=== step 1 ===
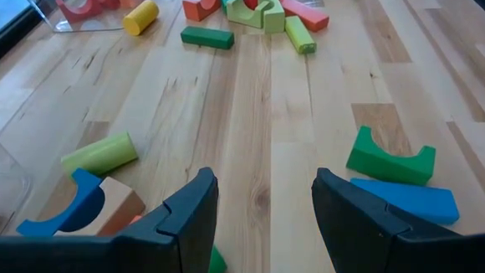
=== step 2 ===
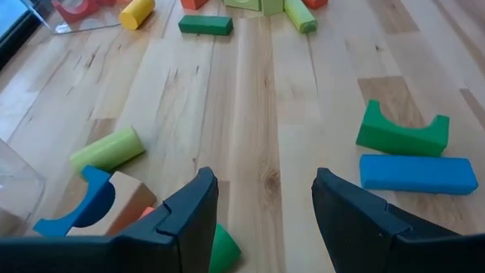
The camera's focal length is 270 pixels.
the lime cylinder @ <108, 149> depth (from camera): 243 millimeters.
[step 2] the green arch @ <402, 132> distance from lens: 210 millimeters.
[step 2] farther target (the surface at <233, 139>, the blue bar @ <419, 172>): The surface at <233, 139>.
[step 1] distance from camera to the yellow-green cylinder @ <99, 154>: 242 millimeters.
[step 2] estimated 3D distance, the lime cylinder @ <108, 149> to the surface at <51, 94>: 176 millimeters.
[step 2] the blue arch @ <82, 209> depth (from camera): 206 millimeters.
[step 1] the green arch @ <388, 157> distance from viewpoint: 219 millimeters.
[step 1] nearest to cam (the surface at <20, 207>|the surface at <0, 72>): The surface at <20, 207>.
